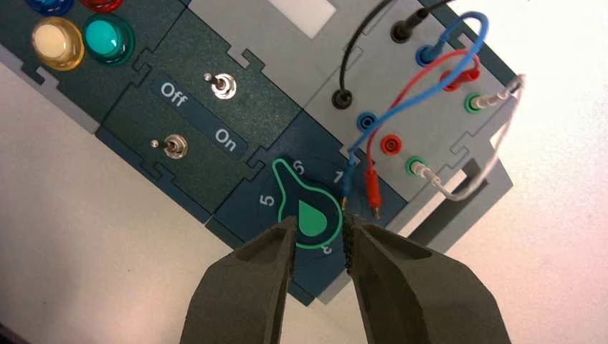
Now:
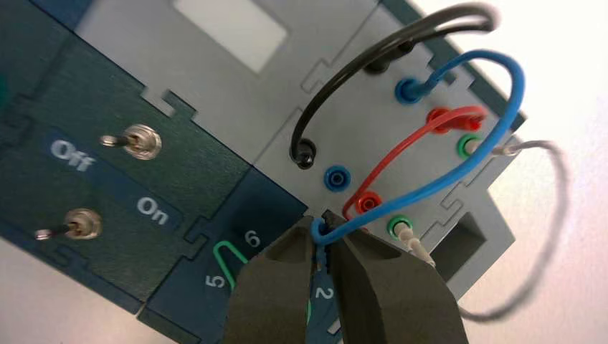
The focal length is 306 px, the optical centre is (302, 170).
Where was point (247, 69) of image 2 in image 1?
[305, 36]
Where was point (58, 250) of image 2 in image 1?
[155, 166]
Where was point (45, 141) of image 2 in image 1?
[157, 83]
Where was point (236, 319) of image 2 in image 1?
on the gripper
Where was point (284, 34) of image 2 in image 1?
[333, 11]
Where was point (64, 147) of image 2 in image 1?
[169, 88]
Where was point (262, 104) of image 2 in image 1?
[313, 62]
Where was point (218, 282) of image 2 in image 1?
[269, 201]
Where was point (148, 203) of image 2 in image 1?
[223, 134]
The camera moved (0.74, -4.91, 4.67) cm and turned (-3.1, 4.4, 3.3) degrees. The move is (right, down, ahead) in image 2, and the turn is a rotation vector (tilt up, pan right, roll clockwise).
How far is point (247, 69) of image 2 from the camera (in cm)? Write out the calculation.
In image 1: (305, 36)
Lens distortion: small
With the camera's turn undone = (305, 36) rotated by (3.1, -4.4, -3.3) degrees = (273, 16)
Shift in y = 16 − 69 = -53 px
Pixels from centre = 16 − 170 = -154 px
Depth = (focal length × move down − pixels from centre × move ahead) / shift = (306 × (-4.91) − (-154) × 4.67) / (-53) = (-1502.46 − (-719.18)) / (-53) = -783.28 / (-53) = 14.8 cm
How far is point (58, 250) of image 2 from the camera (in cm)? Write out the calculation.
In image 1: (155, 166)
Lens distortion: small
With the camera's turn undone = (155, 166) rotated by (3.1, -4.4, -3.3) degrees = (124, 158)
Shift in y = 158 − 250 = -92 px
Pixels from centre = 158 − 170 = -12 px
Depth = (focal length × move down − pixels from centre × move ahead) / shift = (306 × (-4.91) − (-12) × 4.67) / (-92) = (-1502.46 − (-56.04)) / (-92) = -1446.42 / (-92) = 15.7 cm
